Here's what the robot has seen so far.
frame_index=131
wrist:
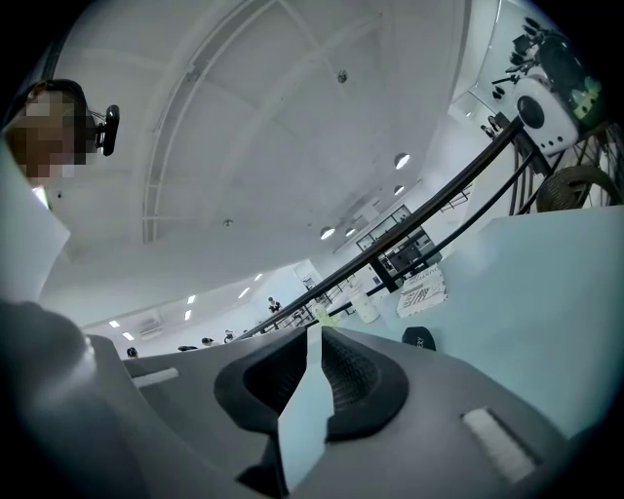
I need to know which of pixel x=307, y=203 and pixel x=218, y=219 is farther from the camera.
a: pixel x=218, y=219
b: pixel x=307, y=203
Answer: b
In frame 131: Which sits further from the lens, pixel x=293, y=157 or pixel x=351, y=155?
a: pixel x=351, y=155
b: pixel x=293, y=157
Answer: a
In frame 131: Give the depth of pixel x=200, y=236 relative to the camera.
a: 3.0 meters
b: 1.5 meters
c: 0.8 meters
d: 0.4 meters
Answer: a
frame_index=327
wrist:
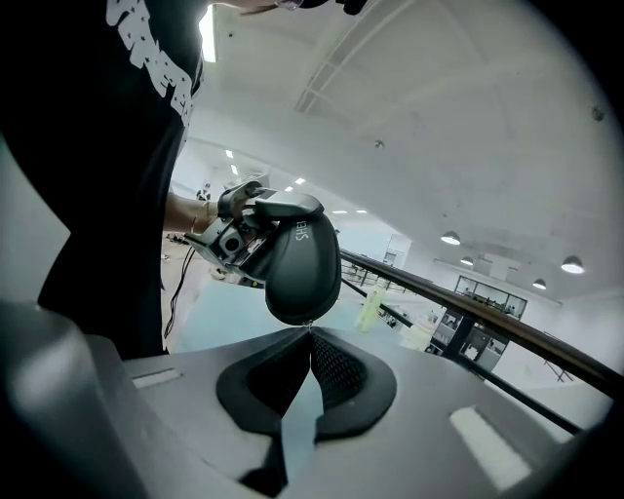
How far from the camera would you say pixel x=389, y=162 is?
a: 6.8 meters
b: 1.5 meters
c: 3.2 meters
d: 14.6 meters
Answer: c
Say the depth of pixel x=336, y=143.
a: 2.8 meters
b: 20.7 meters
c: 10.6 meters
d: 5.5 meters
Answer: a
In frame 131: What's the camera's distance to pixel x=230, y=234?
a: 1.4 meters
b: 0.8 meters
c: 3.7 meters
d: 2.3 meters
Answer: c
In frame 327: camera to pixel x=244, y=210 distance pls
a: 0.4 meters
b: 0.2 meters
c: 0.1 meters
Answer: b
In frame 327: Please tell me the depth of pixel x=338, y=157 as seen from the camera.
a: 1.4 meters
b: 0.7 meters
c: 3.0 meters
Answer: c
